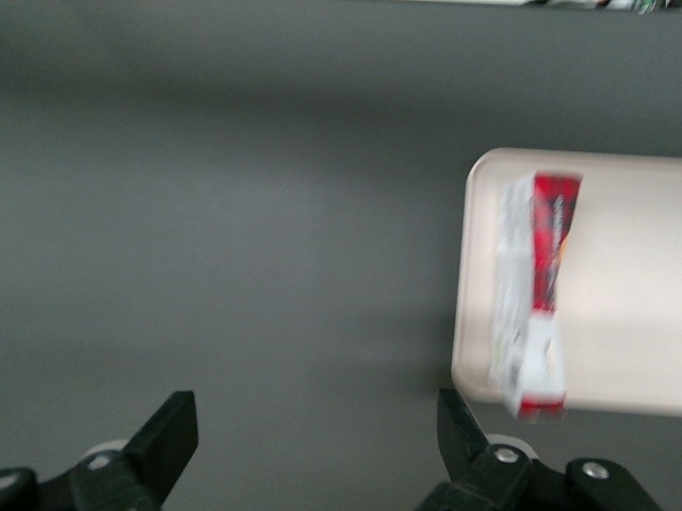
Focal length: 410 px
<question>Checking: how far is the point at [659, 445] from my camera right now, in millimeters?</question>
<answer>445 millimeters</answer>
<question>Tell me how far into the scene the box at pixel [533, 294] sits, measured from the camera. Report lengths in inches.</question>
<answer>14.6 inches</answer>
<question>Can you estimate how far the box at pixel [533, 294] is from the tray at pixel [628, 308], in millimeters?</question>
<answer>152 millimeters</answer>
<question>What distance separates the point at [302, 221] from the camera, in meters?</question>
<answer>0.452 meters</answer>
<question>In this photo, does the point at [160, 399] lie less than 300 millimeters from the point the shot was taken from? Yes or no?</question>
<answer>No</answer>
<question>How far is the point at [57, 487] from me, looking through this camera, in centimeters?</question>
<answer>10.1 centimeters</answer>
